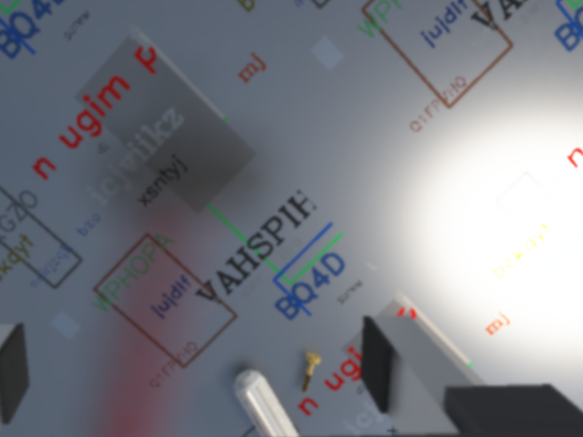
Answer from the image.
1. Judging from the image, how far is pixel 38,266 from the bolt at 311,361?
13.8 cm
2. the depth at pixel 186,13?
27.9 cm
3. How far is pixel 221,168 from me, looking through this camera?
29.4 cm
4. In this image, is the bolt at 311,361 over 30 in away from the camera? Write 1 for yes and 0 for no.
0
